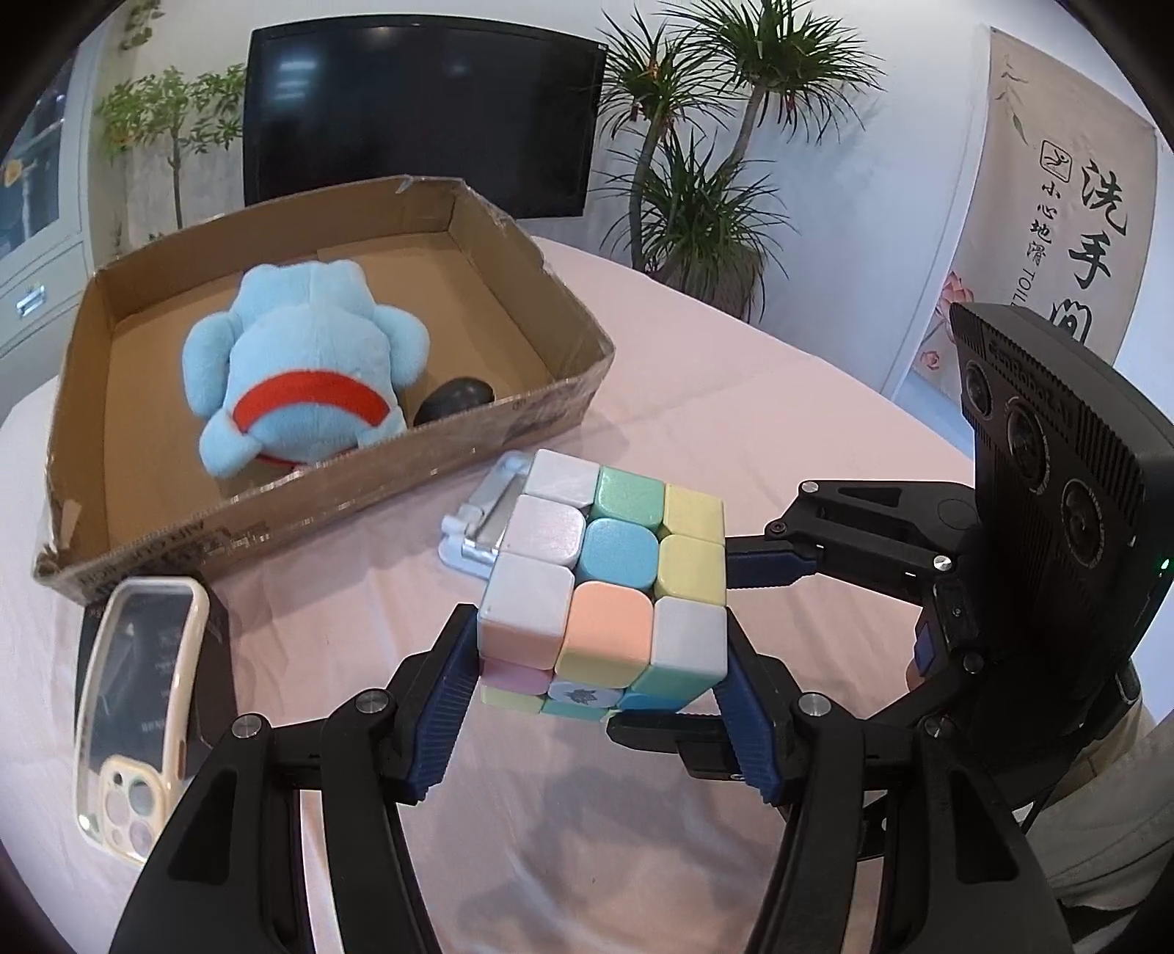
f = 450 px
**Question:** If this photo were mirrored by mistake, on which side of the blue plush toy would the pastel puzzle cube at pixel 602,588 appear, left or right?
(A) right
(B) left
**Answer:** B

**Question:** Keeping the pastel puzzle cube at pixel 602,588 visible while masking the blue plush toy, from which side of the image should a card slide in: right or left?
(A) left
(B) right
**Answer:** A

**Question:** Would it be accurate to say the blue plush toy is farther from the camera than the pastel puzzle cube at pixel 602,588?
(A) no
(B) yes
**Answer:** B

